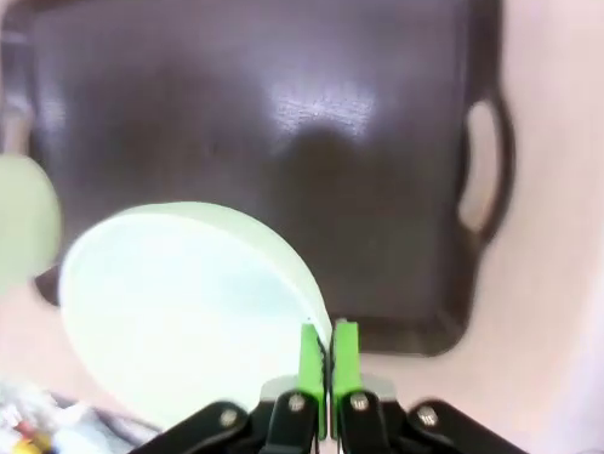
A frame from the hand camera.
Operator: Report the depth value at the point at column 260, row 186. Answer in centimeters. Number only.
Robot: 32.0
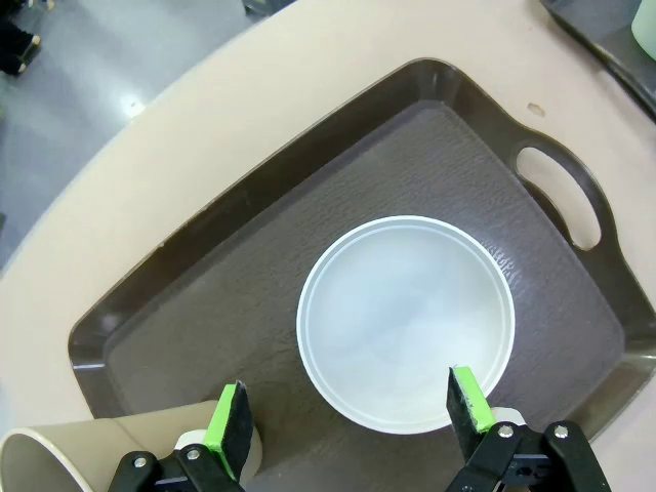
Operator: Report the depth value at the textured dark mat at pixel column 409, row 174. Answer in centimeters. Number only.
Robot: 25.7
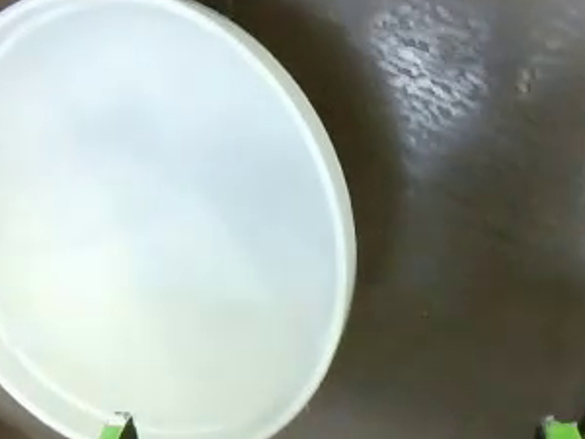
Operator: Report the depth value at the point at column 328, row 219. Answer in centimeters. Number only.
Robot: 14.1
